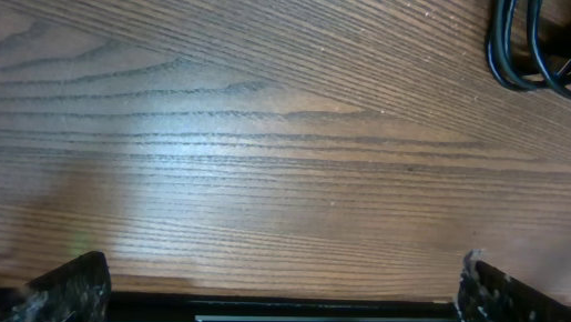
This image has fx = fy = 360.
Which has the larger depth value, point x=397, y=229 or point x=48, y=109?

point x=397, y=229

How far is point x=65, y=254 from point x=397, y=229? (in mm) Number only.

260

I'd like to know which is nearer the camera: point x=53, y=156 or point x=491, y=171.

point x=53, y=156

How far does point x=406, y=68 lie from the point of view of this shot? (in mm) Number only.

218

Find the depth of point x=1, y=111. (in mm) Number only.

186

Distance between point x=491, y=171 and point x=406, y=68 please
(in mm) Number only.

139

